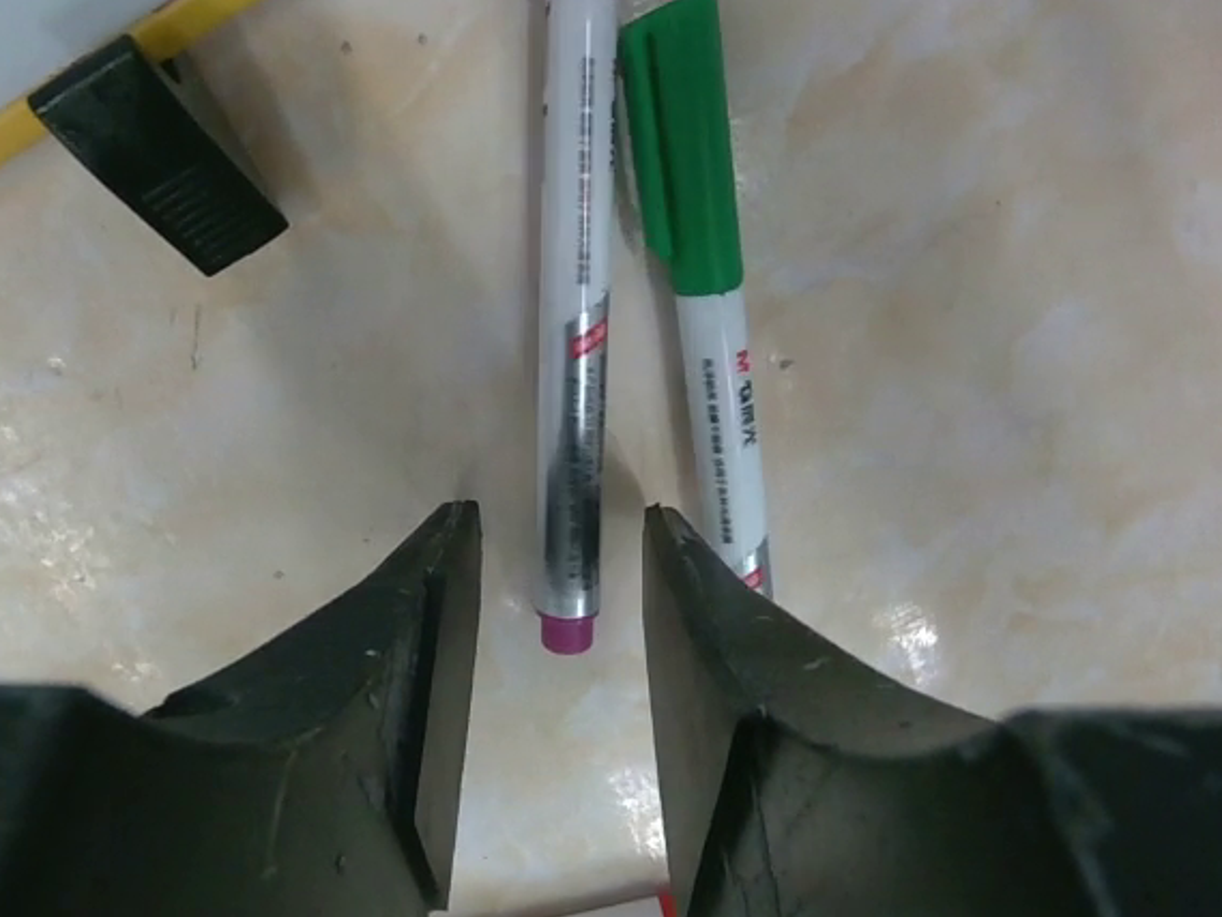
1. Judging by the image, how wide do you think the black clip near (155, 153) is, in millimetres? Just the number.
14
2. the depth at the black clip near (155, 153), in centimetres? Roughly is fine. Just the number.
10
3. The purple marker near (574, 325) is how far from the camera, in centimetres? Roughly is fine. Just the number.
14
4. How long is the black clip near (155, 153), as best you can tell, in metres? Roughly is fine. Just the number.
0.03
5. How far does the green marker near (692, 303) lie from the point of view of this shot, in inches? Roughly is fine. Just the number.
6
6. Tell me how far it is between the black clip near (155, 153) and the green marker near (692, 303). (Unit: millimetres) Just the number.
77
